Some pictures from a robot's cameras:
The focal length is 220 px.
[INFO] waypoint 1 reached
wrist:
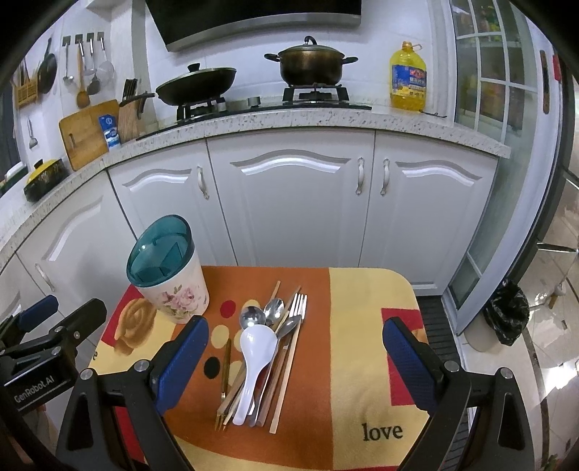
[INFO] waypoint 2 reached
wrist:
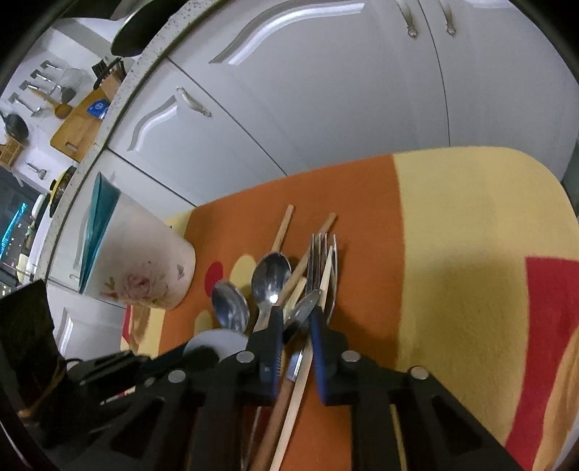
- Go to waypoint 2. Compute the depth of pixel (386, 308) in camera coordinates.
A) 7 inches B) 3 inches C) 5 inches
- C
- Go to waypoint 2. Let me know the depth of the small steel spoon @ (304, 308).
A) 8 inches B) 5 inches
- B
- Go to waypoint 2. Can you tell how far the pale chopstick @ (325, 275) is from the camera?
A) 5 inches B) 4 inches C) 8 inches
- A
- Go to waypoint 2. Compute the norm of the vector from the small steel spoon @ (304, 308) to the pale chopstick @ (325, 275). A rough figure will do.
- 1 inch.
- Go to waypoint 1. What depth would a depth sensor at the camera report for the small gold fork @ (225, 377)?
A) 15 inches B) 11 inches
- B
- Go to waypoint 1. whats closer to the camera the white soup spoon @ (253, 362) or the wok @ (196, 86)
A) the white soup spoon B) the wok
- A
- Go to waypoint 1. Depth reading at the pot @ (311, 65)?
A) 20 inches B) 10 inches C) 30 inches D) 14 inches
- A
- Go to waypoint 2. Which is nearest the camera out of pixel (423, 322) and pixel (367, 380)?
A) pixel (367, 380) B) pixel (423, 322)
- A
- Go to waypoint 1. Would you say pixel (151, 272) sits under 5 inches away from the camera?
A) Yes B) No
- B
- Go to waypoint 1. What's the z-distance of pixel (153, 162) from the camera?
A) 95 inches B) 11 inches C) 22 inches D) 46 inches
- C
